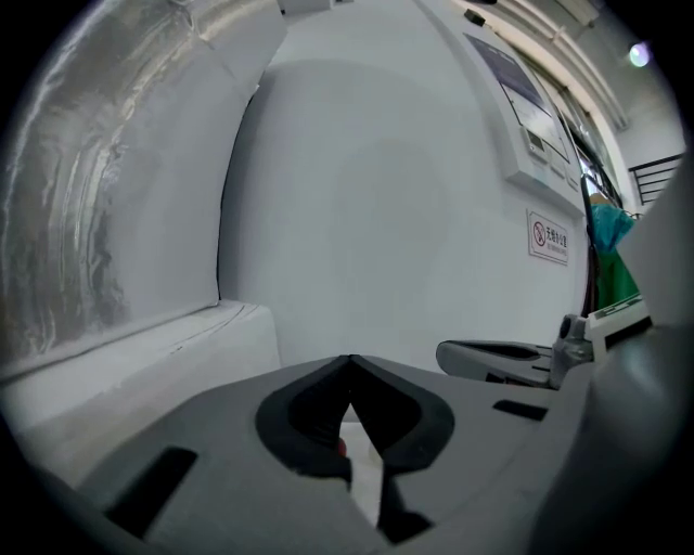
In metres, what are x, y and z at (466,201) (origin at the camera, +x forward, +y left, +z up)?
(0.265, -0.236, 0.150)

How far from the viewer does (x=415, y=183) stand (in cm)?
26.2

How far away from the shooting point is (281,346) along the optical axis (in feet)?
0.909

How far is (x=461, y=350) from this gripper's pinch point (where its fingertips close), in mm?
92

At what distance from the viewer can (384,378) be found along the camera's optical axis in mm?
73

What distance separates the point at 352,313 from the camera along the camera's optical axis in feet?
0.903

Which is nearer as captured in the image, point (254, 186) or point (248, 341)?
point (248, 341)

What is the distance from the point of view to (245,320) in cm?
17.9

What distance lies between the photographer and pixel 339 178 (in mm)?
260

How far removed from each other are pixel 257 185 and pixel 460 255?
39.8 centimetres

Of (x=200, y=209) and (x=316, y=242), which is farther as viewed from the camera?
(x=316, y=242)

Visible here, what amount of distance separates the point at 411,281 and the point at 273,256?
24.1 cm

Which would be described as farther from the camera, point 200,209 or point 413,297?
point 413,297

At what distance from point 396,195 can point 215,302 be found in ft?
1.084

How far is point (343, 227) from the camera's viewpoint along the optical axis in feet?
0.870

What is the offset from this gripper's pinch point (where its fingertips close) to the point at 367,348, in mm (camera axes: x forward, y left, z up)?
(170, -28, -76)

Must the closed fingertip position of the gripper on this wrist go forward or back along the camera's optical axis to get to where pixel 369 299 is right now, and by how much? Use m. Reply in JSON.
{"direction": "forward", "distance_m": 0.164}

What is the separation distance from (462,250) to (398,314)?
6.79 inches

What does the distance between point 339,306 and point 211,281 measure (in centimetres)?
19.6

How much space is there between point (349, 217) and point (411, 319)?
8.19 inches

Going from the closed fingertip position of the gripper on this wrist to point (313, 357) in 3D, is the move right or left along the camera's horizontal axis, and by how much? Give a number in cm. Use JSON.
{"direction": "left", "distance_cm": 6.9}

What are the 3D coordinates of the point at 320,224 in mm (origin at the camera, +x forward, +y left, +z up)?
(264, 45, 87)

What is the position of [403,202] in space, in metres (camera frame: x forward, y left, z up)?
(0.264, -0.099, 0.131)

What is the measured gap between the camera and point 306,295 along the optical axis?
271 mm

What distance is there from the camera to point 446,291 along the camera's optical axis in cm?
27.5
